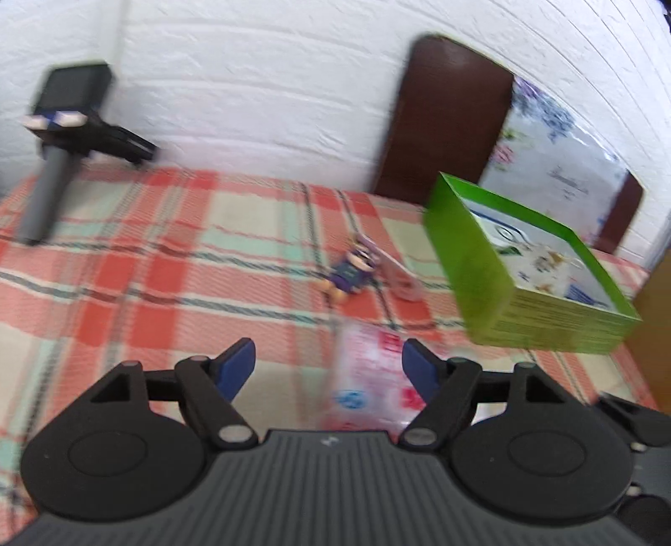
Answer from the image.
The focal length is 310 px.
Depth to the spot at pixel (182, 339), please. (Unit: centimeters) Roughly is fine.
~18 cm
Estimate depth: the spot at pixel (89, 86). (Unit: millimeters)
~187 mm
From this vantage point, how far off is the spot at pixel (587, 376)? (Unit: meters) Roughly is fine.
~0.24 m
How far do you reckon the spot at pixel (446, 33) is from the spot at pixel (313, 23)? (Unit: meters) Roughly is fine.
~0.17 m
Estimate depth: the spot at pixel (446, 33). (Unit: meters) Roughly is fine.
~0.30 m
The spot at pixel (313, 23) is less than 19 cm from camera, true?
nope
